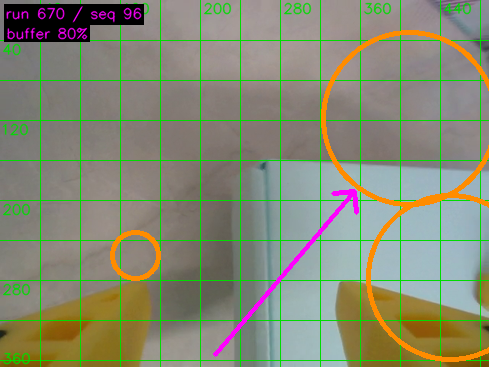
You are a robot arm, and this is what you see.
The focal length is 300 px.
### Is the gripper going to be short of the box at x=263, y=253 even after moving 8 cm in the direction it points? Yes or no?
No

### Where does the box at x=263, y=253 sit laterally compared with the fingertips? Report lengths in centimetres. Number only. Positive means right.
1

